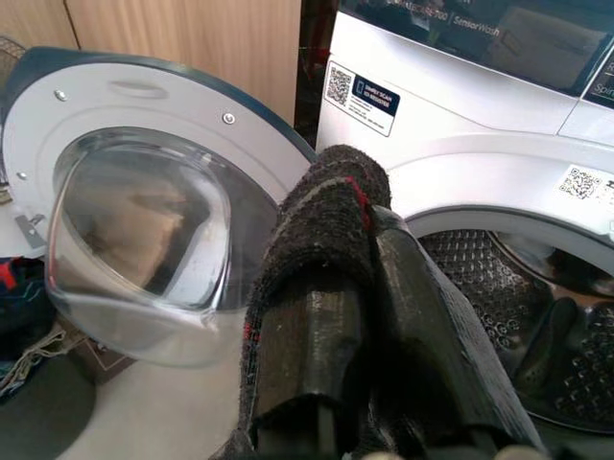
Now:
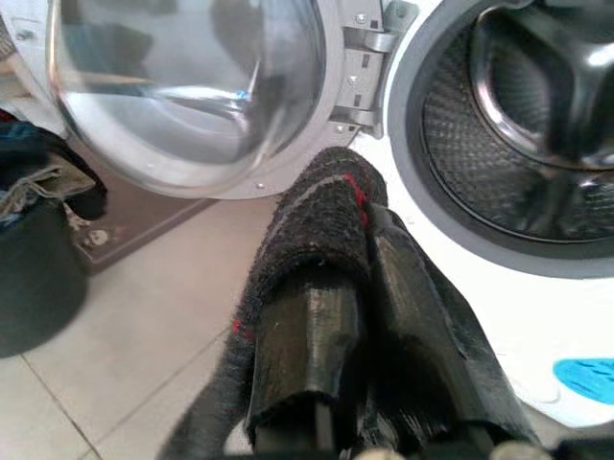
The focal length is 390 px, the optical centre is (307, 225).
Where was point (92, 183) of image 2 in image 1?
hidden
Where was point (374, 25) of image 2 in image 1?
hidden
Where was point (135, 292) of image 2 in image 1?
[141, 402]
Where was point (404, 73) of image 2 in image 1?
hidden
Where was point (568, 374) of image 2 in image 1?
out of view
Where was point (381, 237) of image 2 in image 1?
on the gripper
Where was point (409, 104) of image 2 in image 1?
hidden
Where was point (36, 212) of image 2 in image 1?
[42, 369]
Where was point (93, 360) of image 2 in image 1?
out of view
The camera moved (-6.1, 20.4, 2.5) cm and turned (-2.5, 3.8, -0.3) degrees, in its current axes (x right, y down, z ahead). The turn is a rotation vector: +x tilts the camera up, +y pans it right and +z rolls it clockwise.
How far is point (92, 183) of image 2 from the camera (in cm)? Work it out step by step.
Same point in image 1: hidden, so can't triangulate
Estimated depth ≈ 59.7 cm
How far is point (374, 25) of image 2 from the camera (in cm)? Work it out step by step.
Same point in image 1: hidden, so can't triangulate
Estimated depth ≈ 41.5 cm
